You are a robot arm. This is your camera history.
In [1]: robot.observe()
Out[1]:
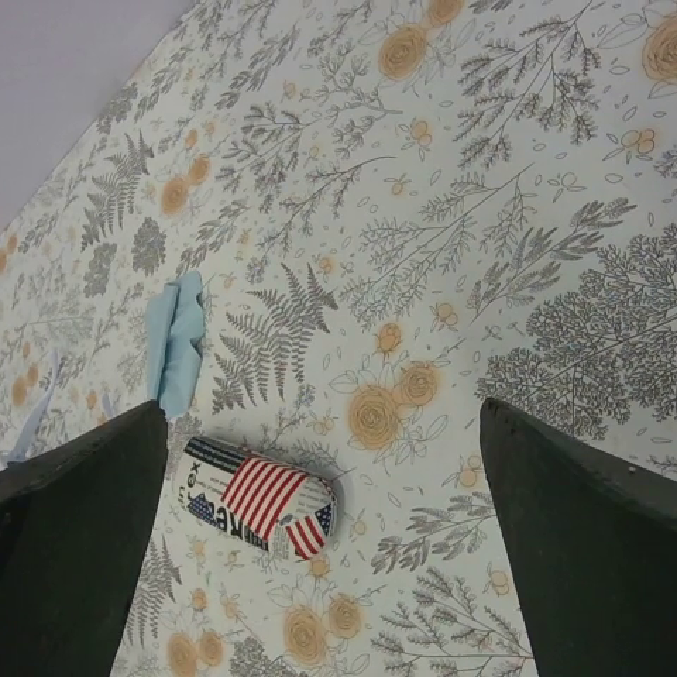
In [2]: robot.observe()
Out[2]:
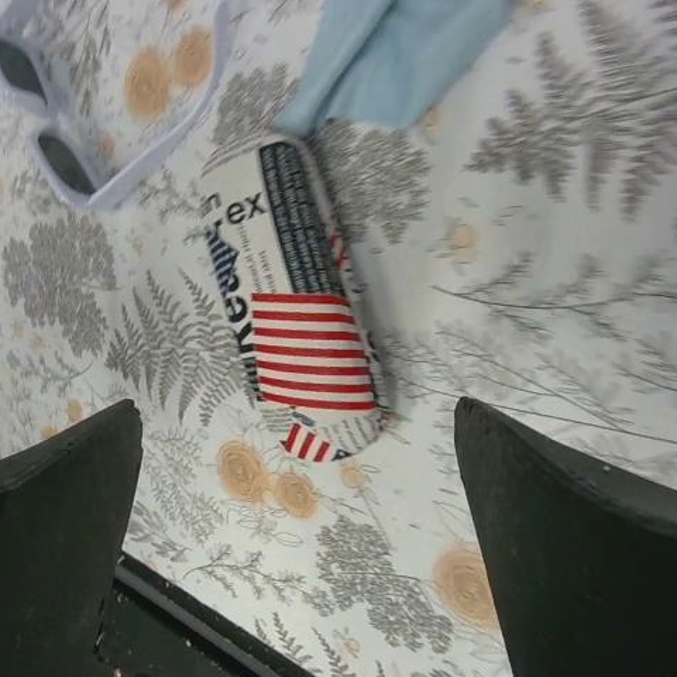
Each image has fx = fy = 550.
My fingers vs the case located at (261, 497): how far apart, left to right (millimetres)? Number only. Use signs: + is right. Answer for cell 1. -44
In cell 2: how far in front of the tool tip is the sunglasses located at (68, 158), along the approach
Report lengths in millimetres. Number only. 233
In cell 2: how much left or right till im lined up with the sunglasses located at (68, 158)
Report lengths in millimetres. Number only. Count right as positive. -145
